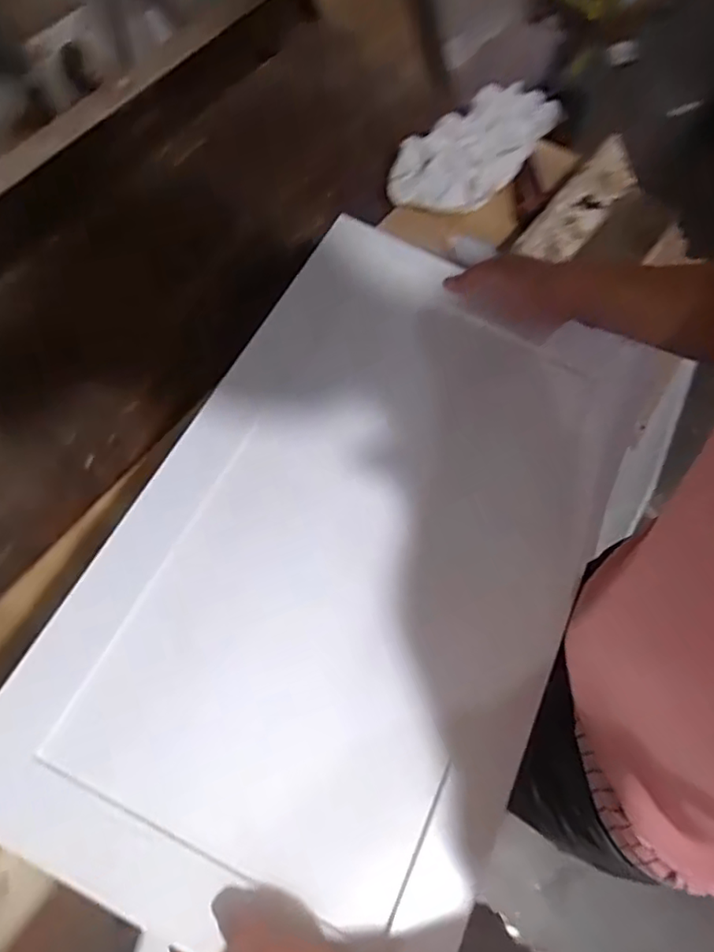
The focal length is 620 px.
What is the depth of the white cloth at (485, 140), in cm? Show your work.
Edges: (394, 206), (556, 99)
True size ≈ 27.2 cm
Apparent size = √((556 - 394)² + (206 - 99)²) = 194 px
Distance from the camera = focal length · true size / apparent size = 620 · 27.2 / 194 = 86.9 cm
